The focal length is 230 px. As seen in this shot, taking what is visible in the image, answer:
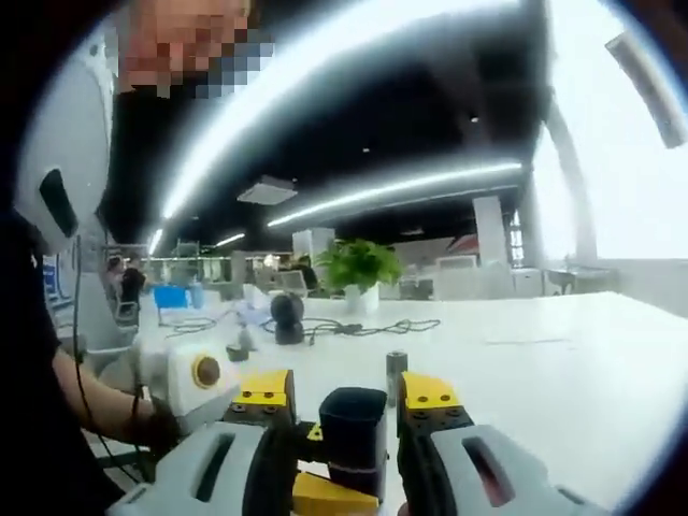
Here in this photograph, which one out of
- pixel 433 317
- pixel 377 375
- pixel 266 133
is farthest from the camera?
pixel 266 133

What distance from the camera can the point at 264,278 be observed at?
15.915ft

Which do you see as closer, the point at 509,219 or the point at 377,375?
the point at 377,375

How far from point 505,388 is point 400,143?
3.119 metres

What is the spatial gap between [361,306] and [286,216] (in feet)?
14.117

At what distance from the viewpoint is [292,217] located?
4709 mm

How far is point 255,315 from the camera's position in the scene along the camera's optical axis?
74.7 centimetres

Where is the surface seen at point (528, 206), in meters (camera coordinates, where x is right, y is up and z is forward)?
(3.457, 1.163, 3.466)

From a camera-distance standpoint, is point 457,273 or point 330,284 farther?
point 457,273

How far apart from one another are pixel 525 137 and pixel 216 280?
21.259 ft

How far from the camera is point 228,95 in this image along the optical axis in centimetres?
147.5

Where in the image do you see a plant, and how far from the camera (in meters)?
(357, 269), 0.880 meters

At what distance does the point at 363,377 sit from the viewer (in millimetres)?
363

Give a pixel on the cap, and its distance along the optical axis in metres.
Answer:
(352, 420), 0.074 metres

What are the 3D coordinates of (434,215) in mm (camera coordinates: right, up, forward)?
(1811, 1127, 4871)

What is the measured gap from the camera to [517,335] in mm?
430

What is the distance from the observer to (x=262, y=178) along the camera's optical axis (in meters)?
3.264

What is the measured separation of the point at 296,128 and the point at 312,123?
0.213 m

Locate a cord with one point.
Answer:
[349,329]

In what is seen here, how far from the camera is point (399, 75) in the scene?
5.111ft
